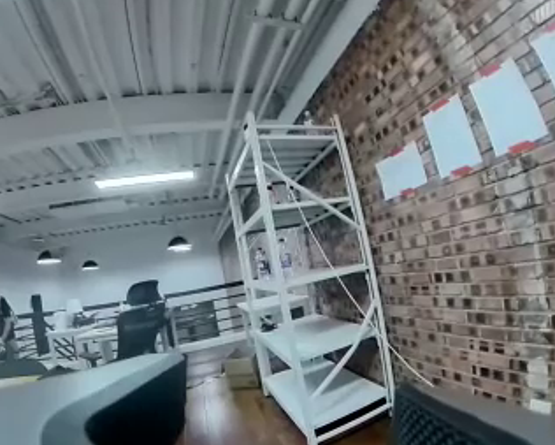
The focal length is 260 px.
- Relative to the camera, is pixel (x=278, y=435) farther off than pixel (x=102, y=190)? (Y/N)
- N
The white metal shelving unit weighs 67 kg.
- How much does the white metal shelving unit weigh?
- 67 kg
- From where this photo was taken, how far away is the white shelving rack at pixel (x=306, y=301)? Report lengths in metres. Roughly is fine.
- 2.5 meters
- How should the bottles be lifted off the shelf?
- Grip one at a time and keep it upright.
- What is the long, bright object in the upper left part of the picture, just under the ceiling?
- It is a lit ceiling light.
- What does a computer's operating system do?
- It manages the hardware and lets other programs run.
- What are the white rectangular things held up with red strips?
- They are sheets of paper taped to the brick wall.
